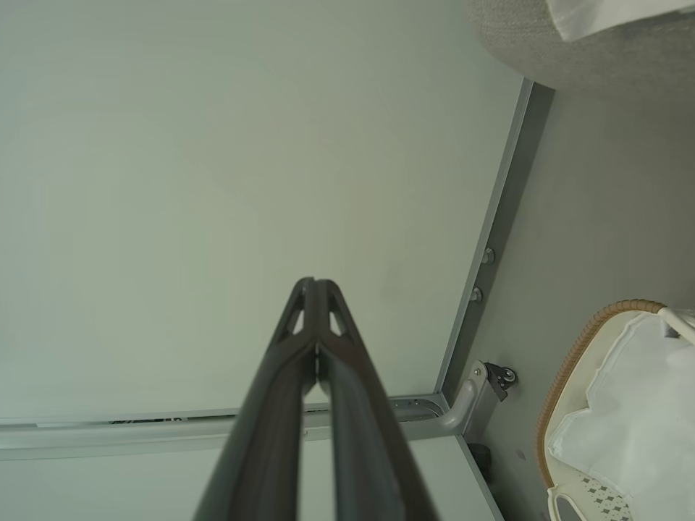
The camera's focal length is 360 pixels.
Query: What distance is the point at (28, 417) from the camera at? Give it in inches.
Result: around 29.1 in
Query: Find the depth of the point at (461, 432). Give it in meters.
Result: around 0.831 m
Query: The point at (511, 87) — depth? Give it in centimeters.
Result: around 60.7 cm
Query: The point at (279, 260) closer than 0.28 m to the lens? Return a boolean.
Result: false
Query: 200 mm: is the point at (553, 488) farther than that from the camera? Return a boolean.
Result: true
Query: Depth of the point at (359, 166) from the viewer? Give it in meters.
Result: around 0.626 m
